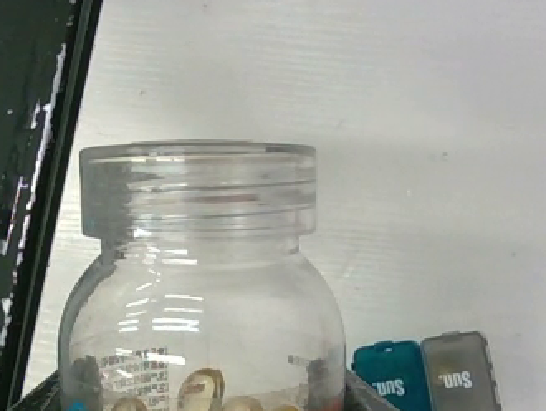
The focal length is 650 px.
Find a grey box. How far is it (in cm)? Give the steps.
Location: (459, 372)
Endpoints: (428, 386), (491, 373)
Apparent size = sqrt((491 - 428)**2 + (386 - 373)**2) = 64 px
Physical size ~ 2.7 cm
Distance from the camera = focal length * physical size / apparent size = 650 * 2.7 / 64 = 27.4 cm
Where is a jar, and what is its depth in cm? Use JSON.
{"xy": [202, 347], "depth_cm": 9.4}
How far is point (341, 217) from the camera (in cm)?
31.6
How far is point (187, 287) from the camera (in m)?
0.09
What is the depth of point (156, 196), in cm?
9.4
